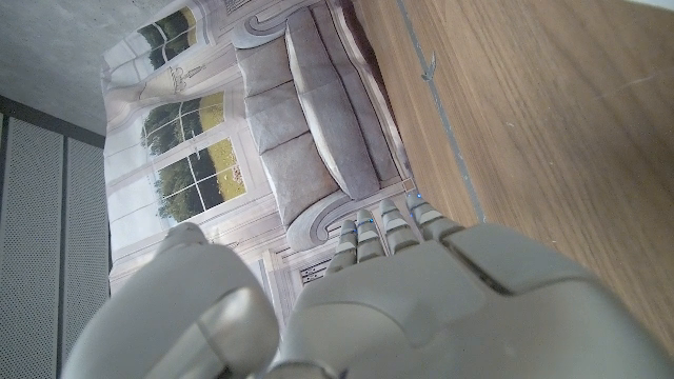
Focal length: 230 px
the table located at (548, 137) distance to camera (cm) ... 14.1
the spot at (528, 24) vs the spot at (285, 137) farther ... spot at (285, 137)
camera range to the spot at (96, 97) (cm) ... 114.2
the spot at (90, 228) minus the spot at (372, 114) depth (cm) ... 51.3
